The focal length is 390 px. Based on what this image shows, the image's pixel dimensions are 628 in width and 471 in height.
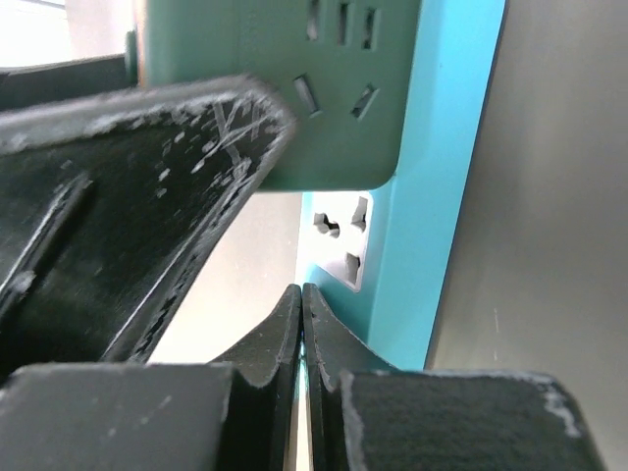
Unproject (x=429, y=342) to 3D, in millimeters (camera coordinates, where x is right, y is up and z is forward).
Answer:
(44, -40, 147)

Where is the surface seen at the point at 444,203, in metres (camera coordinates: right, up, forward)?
(0.039, 0.011, 0.115)

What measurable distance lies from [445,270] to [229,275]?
6.91 inches

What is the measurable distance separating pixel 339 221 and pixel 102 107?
0.252 ft

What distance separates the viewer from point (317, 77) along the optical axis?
80 millimetres

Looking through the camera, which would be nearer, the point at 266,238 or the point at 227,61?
the point at 227,61

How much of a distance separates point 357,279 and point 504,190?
0.173ft

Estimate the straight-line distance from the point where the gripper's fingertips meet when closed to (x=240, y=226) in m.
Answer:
0.115

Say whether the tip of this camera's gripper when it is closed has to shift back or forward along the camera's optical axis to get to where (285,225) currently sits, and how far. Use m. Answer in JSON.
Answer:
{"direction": "forward", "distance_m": 0.062}

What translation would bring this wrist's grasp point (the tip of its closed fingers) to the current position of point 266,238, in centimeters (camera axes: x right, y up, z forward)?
(-2.4, 2.0, 8.0)

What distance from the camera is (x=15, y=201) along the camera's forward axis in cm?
6.0

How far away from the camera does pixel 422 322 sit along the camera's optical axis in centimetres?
13.1

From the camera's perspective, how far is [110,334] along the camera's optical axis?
7.7 centimetres

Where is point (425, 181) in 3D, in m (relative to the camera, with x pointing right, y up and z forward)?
(0.031, 0.016, 0.108)

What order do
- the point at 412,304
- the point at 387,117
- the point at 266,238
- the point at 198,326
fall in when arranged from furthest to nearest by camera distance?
the point at 198,326, the point at 266,238, the point at 412,304, the point at 387,117

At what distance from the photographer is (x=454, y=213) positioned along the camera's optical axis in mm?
120

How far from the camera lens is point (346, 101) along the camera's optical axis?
86mm

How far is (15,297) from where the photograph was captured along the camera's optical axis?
0.219 ft

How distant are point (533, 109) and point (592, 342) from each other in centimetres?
6.7

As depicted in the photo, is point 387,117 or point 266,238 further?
point 266,238

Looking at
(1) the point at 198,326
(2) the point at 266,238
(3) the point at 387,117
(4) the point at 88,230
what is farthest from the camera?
(1) the point at 198,326

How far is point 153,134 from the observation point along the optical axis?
6.3 cm

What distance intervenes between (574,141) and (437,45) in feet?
0.147

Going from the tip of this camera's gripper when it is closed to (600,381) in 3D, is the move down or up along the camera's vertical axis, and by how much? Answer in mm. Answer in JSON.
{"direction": "down", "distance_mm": 19}

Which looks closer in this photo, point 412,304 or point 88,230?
point 88,230

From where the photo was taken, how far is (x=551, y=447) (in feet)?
0.098

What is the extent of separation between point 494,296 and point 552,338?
0.066 feet
